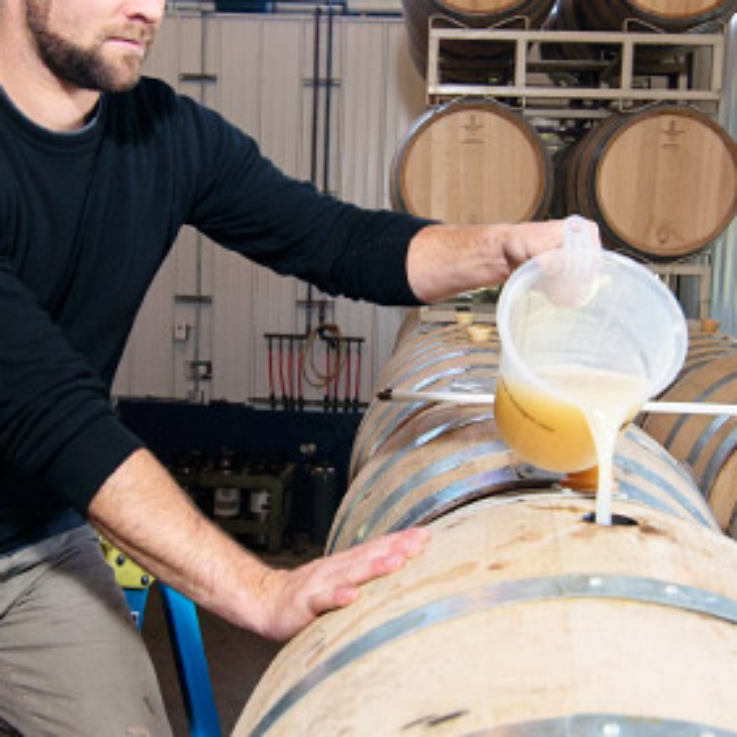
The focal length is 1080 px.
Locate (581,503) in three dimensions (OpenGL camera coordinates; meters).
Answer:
(0.24, -0.15, -1.21)

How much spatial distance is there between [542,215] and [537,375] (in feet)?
10.9

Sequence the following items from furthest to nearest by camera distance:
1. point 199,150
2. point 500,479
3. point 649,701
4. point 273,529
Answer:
point 273,529 → point 199,150 → point 500,479 → point 649,701

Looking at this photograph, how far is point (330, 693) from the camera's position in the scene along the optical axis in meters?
0.93

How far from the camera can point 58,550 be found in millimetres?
1866

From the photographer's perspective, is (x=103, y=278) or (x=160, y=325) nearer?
(x=103, y=278)

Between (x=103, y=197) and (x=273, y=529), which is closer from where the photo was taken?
(x=103, y=197)

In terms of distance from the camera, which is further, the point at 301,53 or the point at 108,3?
the point at 301,53

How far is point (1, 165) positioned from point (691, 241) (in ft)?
9.65

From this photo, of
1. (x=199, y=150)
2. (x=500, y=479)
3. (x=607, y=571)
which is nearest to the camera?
(x=607, y=571)

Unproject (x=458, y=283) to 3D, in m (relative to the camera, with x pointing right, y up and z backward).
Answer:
(0.17, 0.15, -1.97)

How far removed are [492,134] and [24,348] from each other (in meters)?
3.05

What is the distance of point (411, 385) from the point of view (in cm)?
234

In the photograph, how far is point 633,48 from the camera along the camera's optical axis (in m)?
4.31

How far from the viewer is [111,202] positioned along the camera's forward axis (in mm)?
1877

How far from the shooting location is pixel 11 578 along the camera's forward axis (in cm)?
180

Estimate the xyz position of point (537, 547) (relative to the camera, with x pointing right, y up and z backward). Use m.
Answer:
(0.16, -0.17, -1.03)

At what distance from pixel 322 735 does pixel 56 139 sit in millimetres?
1204

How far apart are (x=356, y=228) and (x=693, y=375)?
1413mm

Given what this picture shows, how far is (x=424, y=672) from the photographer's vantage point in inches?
34.3

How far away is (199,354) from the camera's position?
7955 millimetres

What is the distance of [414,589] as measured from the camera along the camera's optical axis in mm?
1023

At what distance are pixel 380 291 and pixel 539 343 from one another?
0.59 metres
